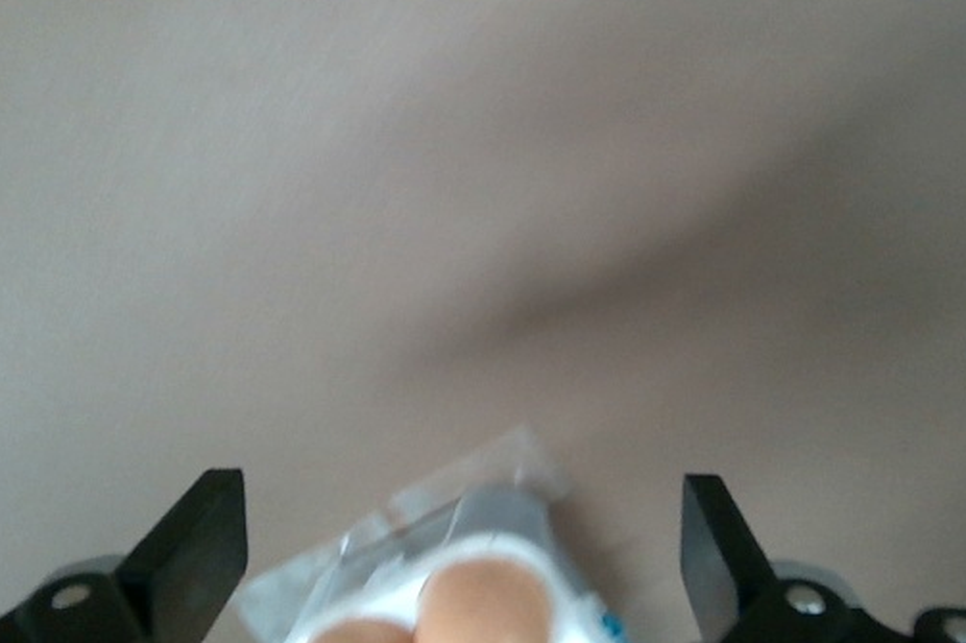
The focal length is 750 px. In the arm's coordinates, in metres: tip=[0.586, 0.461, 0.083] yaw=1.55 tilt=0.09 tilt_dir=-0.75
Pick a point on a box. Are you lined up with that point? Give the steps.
Box: pixel (404, 547)
Going straight down, the gripper lands at: (499, 351)
Gap right in the image ≈ -0.035 m
Gap up in the image ≈ -0.070 m
Image right, in the arm's axes = (cos(yaw), sin(yaw)) = (cos(1.55), sin(1.55)) = (0.021, 1.000)
Image up, in the arm's axes = (-sin(yaw), cos(yaw)) = (-1.000, 0.021)
Move = gap right × image right + gap up × image up = -0.035 × (0.021, 1.000) + (-0.070) × (-1.000, 0.021) = (0.069, -0.036) m
Target = tip + move = (0.586, 0.461) + (0.069, -0.036) = (0.655, 0.425) m
Distance to move = √(0.069² + (-0.036)²) = 0.078 m
Lined up (within 0.02 m)? 0.078 ≥ 0.02, so no
